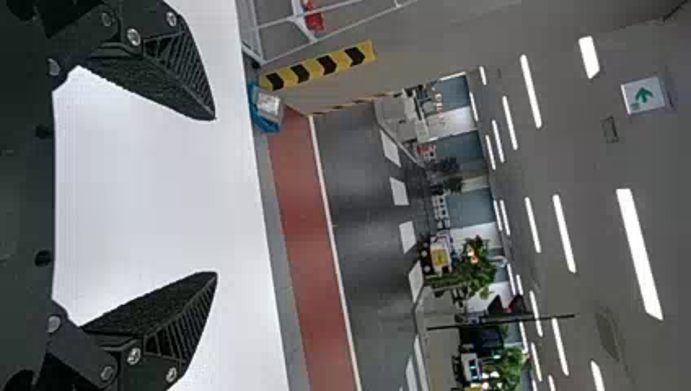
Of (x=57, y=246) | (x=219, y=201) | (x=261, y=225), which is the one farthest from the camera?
(x=261, y=225)

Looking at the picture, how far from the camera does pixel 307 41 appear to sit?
89.79 inches

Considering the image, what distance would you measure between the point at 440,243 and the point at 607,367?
440.8 centimetres

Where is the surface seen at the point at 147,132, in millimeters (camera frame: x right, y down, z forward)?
(-216, -65, 373)

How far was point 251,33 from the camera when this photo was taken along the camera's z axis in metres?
2.269

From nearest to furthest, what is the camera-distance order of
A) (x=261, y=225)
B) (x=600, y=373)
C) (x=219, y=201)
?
(x=219, y=201)
(x=261, y=225)
(x=600, y=373)

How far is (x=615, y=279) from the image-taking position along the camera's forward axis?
4.106 metres

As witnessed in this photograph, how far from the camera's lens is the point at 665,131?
2.648 m

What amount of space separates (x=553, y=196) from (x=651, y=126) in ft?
11.309

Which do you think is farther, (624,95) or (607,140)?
(607,140)

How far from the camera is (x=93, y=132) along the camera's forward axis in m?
0.314

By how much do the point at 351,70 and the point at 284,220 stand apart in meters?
1.100

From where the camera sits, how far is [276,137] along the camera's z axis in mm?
2492

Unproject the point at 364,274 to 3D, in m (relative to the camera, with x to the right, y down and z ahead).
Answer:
(0.147, 0.889, 3.909)

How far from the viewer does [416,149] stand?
467.39 inches

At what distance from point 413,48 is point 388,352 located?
11.443 ft

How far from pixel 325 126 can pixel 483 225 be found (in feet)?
30.855

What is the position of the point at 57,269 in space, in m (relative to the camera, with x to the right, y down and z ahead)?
(-0.222, 0.057, 0.266)

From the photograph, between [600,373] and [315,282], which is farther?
[600,373]

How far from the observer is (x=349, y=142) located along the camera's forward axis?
14.561ft

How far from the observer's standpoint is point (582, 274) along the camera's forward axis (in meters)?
5.287

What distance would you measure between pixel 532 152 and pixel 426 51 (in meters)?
5.487

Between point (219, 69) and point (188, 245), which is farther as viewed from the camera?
point (219, 69)
